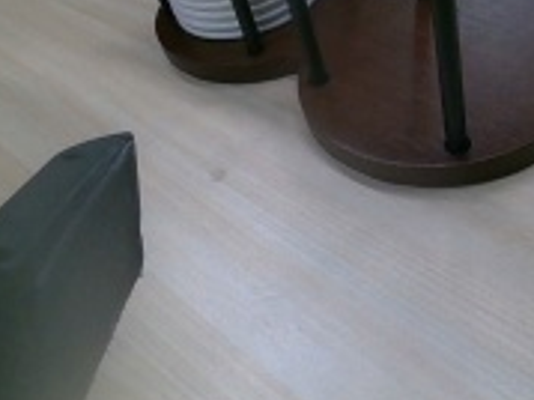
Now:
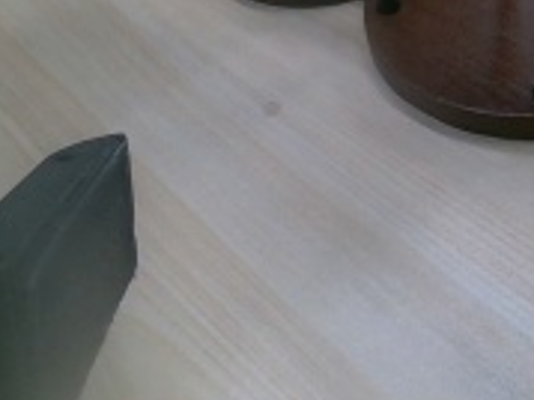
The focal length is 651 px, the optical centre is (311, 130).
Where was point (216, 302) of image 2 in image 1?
[173, 351]
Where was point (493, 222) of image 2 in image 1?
[415, 260]
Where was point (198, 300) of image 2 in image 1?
[156, 350]
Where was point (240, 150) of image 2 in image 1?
[191, 214]
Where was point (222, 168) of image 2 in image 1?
[175, 231]
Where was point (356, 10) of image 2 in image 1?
[291, 84]
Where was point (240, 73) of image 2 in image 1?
[189, 144]
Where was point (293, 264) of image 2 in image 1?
[242, 311]
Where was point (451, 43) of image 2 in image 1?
[374, 107]
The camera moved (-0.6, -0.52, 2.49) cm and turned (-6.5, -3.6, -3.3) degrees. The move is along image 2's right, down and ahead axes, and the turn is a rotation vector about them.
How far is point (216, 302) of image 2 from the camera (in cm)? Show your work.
Match in image 1: (173, 351)
Lens distortion: small
With the camera's turn undone = (173, 351) rotated by (6.5, 3.6, 3.3) degrees = (209, 263)
Disparity in y = 263 - 302 = -39 px
Pixels from centre = 263 - 130 = 133 px
Depth = (focal length * move down - pixels from centre * move ahead) / disparity = (651 * (-0.52) - 133 * 2.49) / (-39) = (-338.52 - 331.17) / (-39) = -669.69 / (-39) = 17.2 cm
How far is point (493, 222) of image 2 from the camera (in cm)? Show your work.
Match in image 1: (415, 260)
Lens distortion: small
With the camera's turn undone = (415, 260) rotated by (6.5, 3.6, 3.3) degrees = (450, 193)
Disparity in x = 450 - 493 = -43 px
Pixels from centre = 450 - 311 = 139 px
Depth = (focal length * move right - pixels from centre * move ahead) / disparity = (651 * (-0.6) - 139 * 2.49) / (-43) = (-390.6 - 346.11) / (-43) = -736.71 / (-43) = 17.1 cm
